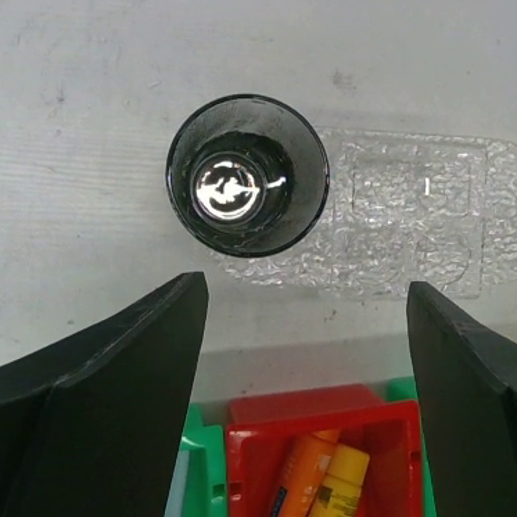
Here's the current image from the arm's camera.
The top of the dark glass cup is 0.11 meters above the table.
